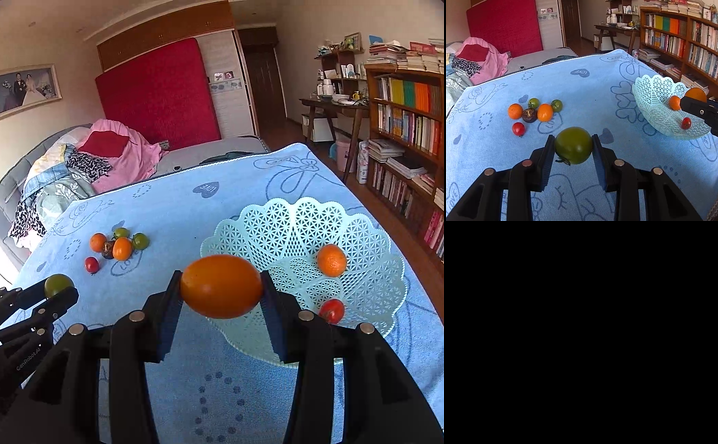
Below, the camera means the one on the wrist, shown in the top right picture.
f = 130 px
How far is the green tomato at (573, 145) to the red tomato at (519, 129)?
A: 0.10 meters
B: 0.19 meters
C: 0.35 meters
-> B
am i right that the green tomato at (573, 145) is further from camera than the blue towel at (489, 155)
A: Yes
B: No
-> B
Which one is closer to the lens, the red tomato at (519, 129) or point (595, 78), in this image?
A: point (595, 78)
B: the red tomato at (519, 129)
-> B
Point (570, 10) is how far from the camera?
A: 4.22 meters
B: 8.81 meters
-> A
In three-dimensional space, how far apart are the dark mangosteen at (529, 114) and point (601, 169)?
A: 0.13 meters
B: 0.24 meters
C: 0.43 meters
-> B
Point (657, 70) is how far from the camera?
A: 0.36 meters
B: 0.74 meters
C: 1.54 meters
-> C
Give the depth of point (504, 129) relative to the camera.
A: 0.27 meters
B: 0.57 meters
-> A
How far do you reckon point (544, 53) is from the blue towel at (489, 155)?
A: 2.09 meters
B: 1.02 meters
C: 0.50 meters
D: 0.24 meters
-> A
